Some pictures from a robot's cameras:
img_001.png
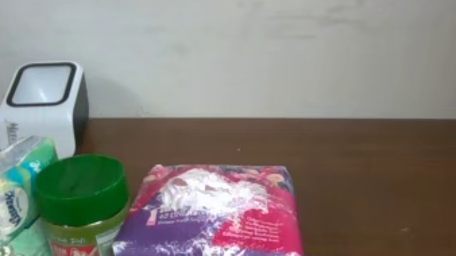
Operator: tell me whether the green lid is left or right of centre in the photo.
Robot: left
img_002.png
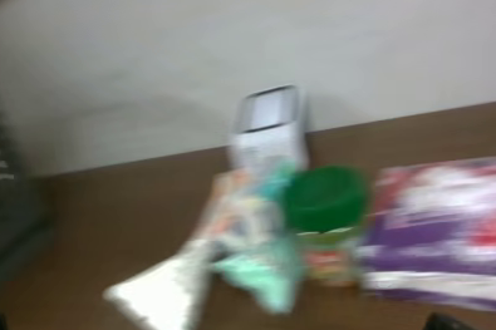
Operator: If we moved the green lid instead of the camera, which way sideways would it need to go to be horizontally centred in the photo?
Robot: left
